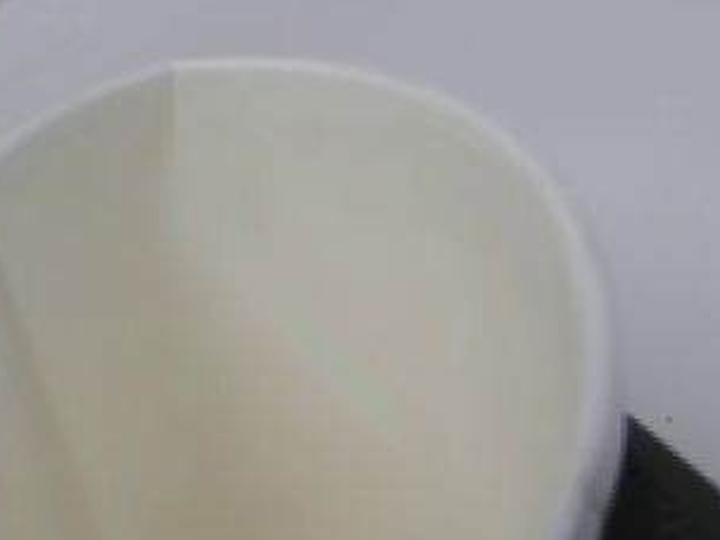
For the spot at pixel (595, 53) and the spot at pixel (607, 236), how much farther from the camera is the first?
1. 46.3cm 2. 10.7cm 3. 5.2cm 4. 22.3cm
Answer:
3
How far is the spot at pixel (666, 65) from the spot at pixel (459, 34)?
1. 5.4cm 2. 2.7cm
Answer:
1
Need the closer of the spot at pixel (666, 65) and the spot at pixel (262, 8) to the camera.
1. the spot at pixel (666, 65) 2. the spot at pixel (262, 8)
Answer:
1
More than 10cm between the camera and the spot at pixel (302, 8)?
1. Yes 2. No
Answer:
1
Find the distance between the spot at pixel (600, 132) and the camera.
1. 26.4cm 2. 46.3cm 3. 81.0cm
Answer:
1
